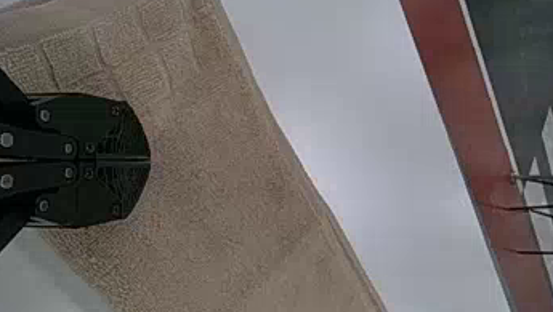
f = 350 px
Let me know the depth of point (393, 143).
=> It's roughly 392 millimetres from the lens.
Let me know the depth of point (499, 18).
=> It's roughly 3137 millimetres from the lens.
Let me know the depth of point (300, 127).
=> It's roughly 305 millimetres from the lens.
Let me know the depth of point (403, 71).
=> It's roughly 411 millimetres from the lens.
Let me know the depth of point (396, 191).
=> It's roughly 391 millimetres from the lens.
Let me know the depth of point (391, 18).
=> It's roughly 401 millimetres from the lens.
